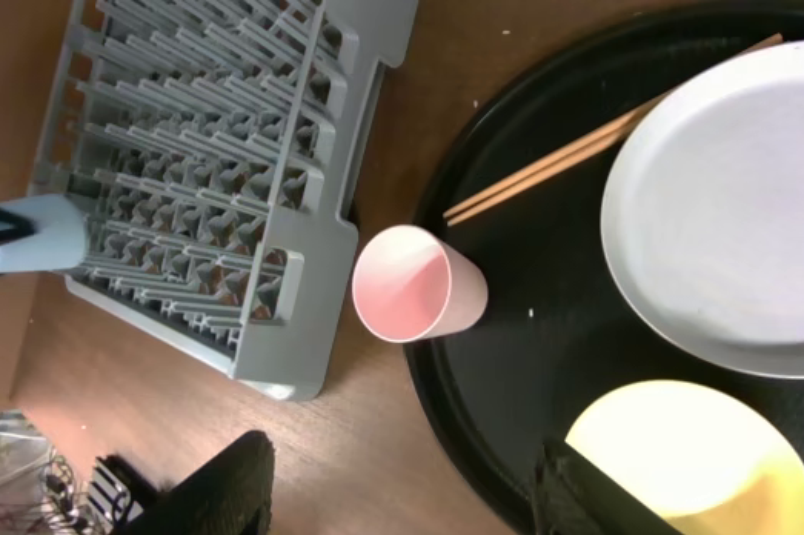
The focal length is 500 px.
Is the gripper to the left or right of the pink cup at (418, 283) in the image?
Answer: Left
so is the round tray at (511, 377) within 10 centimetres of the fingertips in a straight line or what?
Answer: Nope
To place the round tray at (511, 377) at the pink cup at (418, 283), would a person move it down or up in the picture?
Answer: Up
